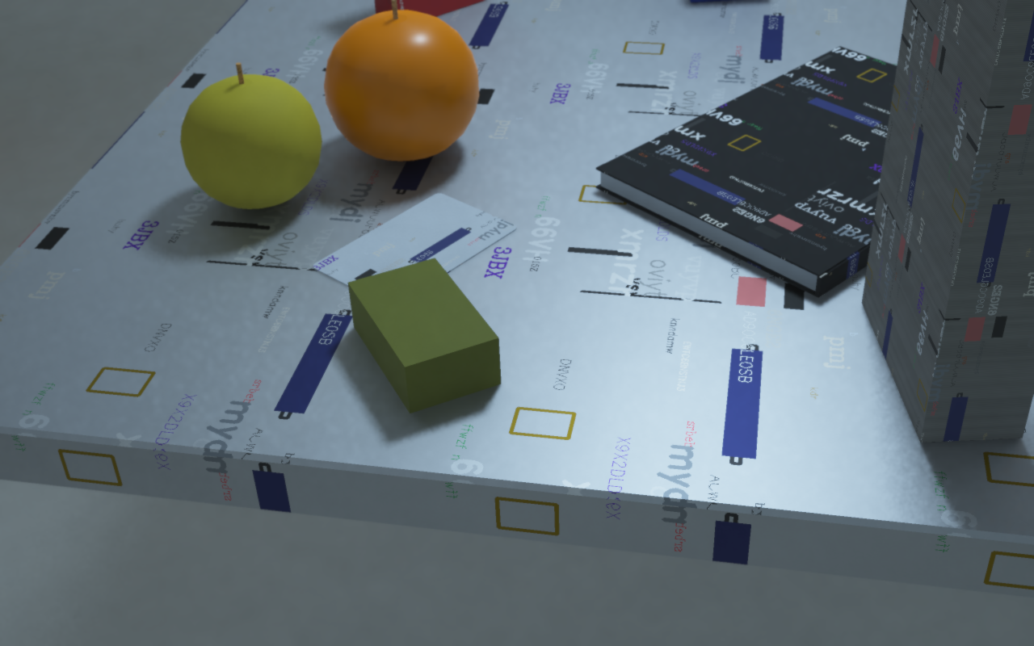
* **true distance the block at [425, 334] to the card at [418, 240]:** 11 centimetres
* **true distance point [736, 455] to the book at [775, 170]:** 20 centimetres
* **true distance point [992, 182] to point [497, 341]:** 19 centimetres
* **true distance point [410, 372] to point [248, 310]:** 11 centimetres
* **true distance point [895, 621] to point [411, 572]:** 52 centimetres
